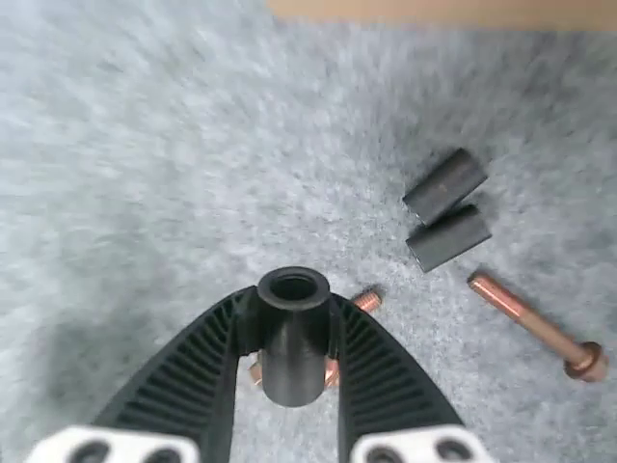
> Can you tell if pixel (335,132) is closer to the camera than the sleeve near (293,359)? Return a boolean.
False
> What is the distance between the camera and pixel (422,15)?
18.4 centimeters.
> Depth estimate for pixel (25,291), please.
23.0 centimeters.
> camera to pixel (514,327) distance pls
21.6 centimeters.
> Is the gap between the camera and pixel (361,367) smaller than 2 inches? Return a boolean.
False
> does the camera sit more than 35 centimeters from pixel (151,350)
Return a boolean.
False
